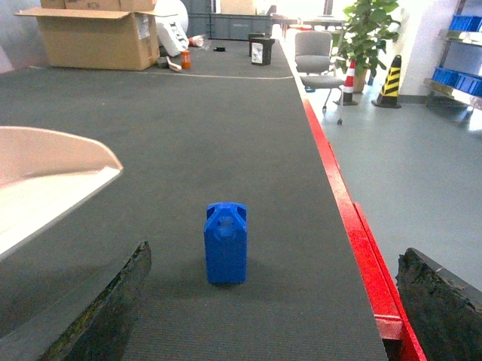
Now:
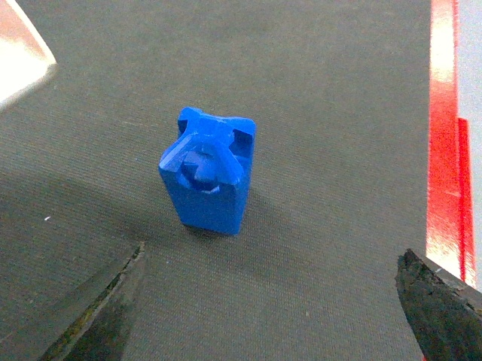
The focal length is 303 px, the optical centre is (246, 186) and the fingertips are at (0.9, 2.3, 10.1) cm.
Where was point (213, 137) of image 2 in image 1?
[230, 208]
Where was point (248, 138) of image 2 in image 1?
[244, 212]
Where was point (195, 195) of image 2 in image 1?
[223, 245]
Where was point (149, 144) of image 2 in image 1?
[175, 246]
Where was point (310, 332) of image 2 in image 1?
[306, 323]
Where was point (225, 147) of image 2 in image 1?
[236, 213]
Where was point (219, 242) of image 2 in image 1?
[235, 288]
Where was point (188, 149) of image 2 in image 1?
[219, 215]
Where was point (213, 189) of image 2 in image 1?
[233, 238]
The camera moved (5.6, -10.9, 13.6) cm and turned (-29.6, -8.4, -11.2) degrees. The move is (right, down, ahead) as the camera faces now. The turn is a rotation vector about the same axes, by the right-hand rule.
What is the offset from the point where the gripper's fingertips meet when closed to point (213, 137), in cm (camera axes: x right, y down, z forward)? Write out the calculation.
In image 1: (230, 208)
Lens distortion: small
Corrected for the turn = (230, 208) rotated by (29.6, 8.4, 11.2) degrees = (288, 43)
Disparity in y = 43 - 137 = -94 px
Pixels from centre = 43 - 186 = -143 px
Depth = (focal length * move down - pixels from centre * move ahead) / disparity = (303 * (-10.9) - (-143) * 13.6) / (-94) = (-3302.7 - (-1944.8)) / (-94) = -1357.9 / (-94) = 14.4 cm
Right of the camera = (x - centre x) * depth / focal length = (213 - 246) * 14.4 / 303 = -1.6 cm
Down from the camera = (y - centre y) * depth / focal length = (137 - 186) * 14.4 / 303 = -2.3 cm
From the fingertips = (right, down, depth) - fingertips = (-1.6, -2.3, 14.4) - (0.9, 2.3, 10.1) = (-2.5, -4.6, 4.3) cm
Would closing now pinch that exact spot? no
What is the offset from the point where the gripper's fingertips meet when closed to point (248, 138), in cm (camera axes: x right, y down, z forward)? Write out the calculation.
In image 1: (244, 212)
Lens distortion: small
Corrected for the turn = (244, 212) rotated by (29.6, 8.4, 11.2) degrees = (303, 51)
Disparity in y = 51 - 138 = -87 px
Pixels from centre = 51 - 186 = -135 px
Depth = (focal length * move down - pixels from centre * move ahead) / disparity = (303 * (-10.9) - (-135) * 13.6) / (-87) = (-3302.7 - (-1836)) / (-87) = -1466.7 / (-87) = 16.9 cm
Right of the camera = (x - centre x) * depth / focal length = (248 - 246) * 16.9 / 303 = 0.1 cm
Down from the camera = (y - centre y) * depth / focal length = (138 - 186) * 16.9 / 303 = -2.7 cm
From the fingertips = (right, down, depth) - fingertips = (0.1, -2.7, 16.9) - (0.9, 2.3, 10.1) = (-0.8, -5.0, 6.8) cm
Would closing now pinch that exact spot? no
